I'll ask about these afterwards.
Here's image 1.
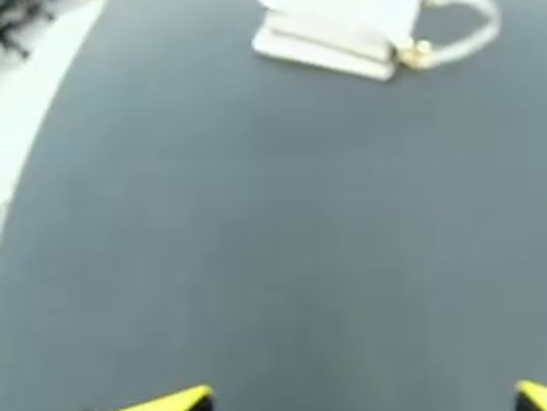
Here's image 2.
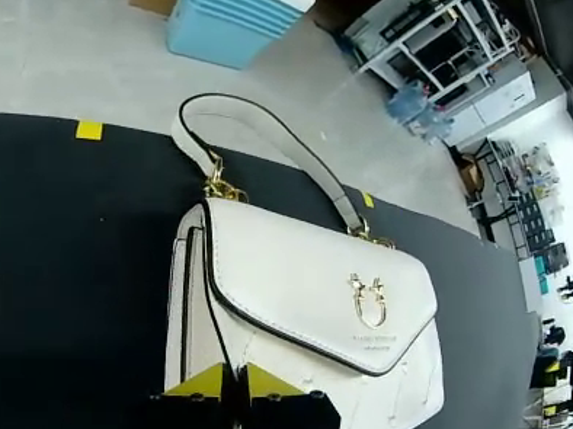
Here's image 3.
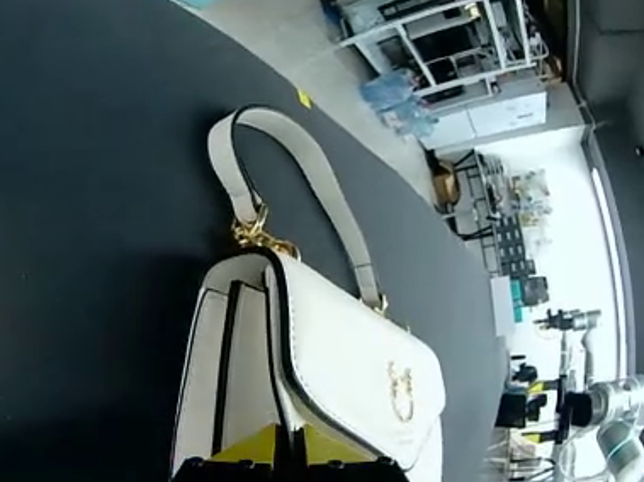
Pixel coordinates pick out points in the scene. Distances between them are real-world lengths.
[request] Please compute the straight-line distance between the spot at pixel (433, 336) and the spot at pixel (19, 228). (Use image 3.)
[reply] 50.6 cm
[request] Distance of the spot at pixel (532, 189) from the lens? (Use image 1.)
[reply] 28.1 cm
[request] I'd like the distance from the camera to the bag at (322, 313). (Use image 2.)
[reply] 13.9 cm
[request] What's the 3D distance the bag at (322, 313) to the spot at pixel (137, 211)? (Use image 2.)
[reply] 11.6 cm
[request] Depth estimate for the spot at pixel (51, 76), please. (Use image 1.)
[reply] 187.7 cm
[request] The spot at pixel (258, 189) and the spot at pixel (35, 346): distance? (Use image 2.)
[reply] 18.4 cm
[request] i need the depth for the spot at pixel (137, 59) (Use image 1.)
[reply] 42.5 cm
